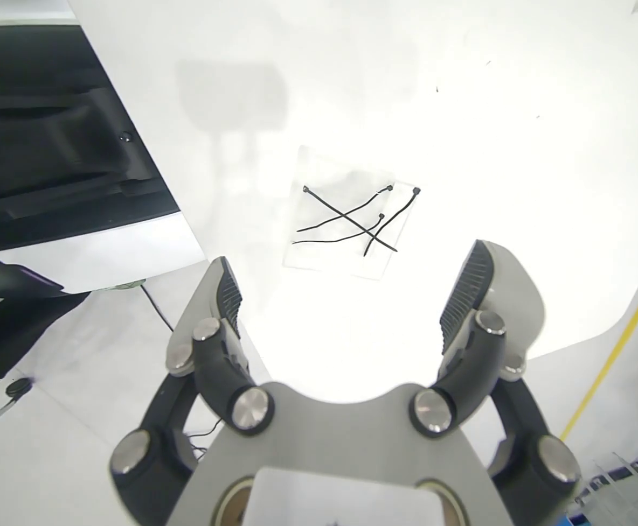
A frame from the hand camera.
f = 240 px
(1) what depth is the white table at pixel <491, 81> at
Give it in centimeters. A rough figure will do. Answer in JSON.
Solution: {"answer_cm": 18}
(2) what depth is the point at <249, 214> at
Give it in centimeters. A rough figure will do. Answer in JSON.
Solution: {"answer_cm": 22}
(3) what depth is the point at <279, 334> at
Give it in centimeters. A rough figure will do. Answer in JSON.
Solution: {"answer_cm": 30}
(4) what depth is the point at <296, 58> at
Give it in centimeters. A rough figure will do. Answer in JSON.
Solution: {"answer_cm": 16}
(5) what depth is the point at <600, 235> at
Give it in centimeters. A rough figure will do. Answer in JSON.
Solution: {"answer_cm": 27}
